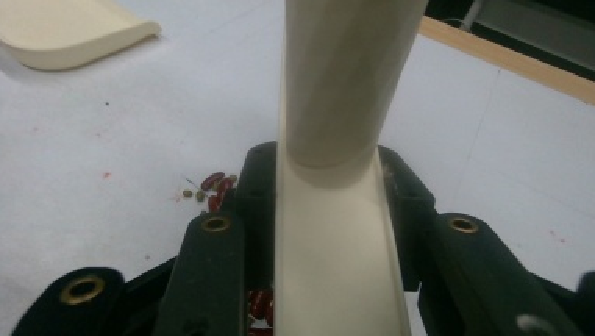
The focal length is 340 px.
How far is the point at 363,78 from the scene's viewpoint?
0.233ft

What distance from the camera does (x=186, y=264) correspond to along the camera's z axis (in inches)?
2.37

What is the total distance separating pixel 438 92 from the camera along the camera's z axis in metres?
0.29

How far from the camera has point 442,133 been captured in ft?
0.85

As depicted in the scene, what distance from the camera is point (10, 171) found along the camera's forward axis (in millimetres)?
185

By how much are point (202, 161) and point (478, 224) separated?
6.65 inches

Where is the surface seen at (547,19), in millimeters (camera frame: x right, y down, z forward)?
(981, -583, 1327)

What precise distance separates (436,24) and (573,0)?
126.5 cm

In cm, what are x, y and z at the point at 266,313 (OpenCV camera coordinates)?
(-1.4, 6.4, 15.2)

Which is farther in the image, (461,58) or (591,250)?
(461,58)

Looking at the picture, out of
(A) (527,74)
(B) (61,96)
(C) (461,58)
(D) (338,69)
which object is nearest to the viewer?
(D) (338,69)

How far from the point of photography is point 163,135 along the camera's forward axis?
218mm

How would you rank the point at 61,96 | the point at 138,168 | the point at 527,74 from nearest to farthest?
the point at 138,168 < the point at 61,96 < the point at 527,74

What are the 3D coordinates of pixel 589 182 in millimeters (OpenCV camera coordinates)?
(214, 10, 251)

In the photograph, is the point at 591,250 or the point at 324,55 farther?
the point at 591,250

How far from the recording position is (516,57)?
397 mm

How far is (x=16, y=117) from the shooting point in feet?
0.69

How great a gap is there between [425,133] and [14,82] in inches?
11.66

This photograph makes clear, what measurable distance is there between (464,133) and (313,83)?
0.750 ft

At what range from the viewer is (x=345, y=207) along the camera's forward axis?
0.09 meters

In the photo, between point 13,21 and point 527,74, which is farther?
point 527,74

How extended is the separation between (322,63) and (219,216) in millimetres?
39

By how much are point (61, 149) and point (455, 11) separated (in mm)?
1670
